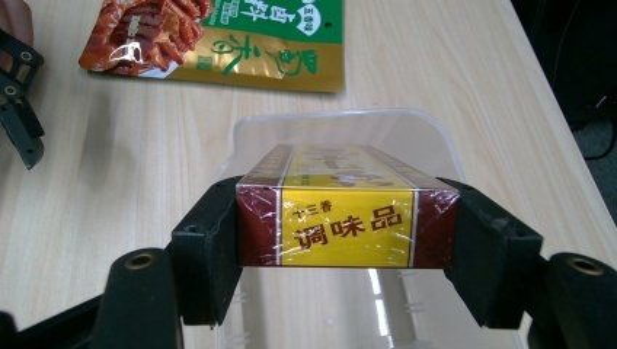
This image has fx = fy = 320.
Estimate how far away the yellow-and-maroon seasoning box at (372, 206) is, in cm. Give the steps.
Real span ~ 5.7 cm
Edge pixels: (237, 204), (456, 208)
Apparent span = sqrt((456 - 237)**2 + (208 - 204)**2) = 219 px
Distance from the camera = focal length * real span / apparent span = 320 * 5.7 / 219 = 8.3 cm
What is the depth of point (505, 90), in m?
0.34
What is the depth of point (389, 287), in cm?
24.2
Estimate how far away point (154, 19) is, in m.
0.29
